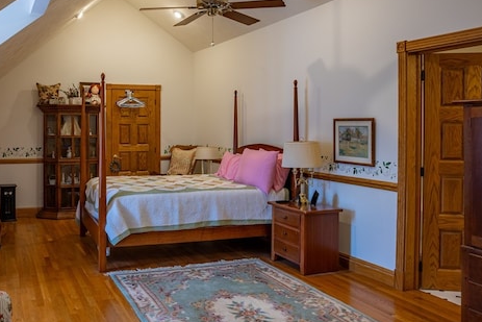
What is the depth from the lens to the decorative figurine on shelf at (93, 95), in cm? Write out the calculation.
Opposite edges: (93, 83), (93, 105)
Actual size across the line of sight ~ 33.2 cm
Apparent size = 105 - 83 = 22 px
Focal length ~ 480 px
Distance from the camera = focal length * actual size / apparent size = 480 * 33.2 / 22 = 724.4 cm
